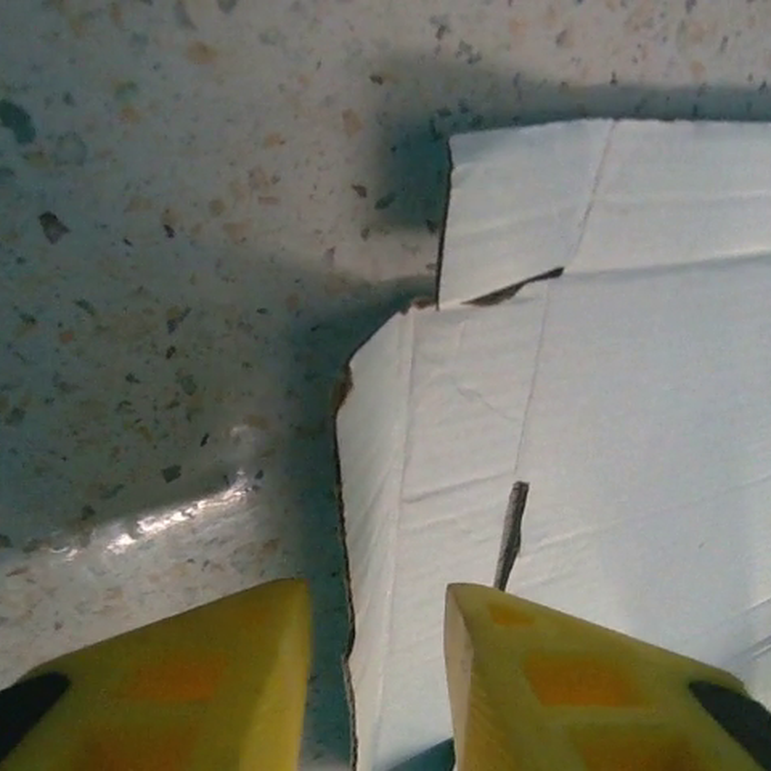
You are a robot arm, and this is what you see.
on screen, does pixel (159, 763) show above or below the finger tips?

below

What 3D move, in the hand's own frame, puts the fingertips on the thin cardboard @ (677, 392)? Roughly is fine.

7 cm to the right, 1 cm up and 6 cm forward

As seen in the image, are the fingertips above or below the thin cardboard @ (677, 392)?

below

